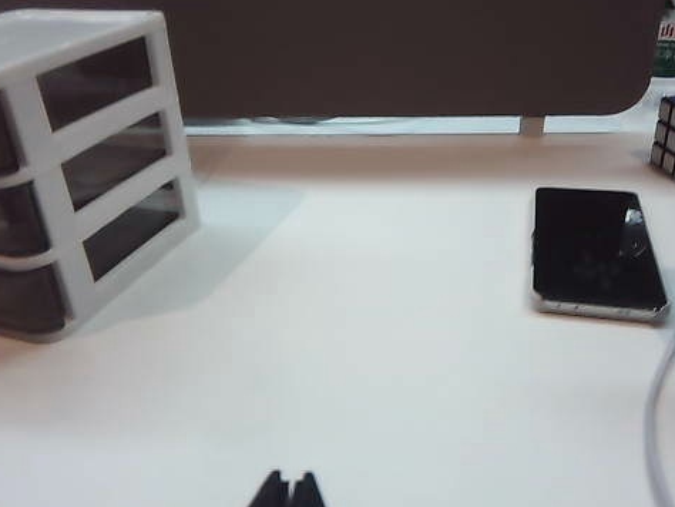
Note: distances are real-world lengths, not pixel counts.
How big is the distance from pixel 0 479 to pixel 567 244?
0.355 meters

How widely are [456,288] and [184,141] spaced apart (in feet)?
0.741

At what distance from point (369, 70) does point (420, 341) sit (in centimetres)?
33.3

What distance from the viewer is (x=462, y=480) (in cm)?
28.6

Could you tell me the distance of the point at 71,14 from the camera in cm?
45.9

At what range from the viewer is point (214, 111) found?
2.172 ft

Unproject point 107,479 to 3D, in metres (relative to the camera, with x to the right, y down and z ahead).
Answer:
(-0.105, 0.103, 0.301)

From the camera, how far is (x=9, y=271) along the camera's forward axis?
0.375 metres

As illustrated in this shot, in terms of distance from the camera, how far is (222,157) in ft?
2.115

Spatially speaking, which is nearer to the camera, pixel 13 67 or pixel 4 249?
pixel 13 67

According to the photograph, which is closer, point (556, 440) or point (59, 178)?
point (556, 440)

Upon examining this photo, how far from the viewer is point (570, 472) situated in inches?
11.27

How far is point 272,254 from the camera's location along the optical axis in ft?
1.543

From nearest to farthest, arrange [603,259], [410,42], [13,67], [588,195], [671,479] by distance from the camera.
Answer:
[671,479] < [13,67] < [603,259] < [588,195] < [410,42]

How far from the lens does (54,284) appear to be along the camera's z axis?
38.3 cm

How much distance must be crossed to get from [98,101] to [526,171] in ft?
1.174

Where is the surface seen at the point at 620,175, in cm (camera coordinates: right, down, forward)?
(24.3, -6.7, 55.2)

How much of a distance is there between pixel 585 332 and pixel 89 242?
30.5cm

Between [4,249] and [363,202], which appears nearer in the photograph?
[4,249]

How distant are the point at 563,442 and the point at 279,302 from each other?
0.192 m

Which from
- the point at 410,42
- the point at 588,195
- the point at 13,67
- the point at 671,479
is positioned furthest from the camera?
the point at 410,42

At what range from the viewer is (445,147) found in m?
0.635

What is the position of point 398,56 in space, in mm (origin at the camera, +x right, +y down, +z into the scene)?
(57, -185, 606)
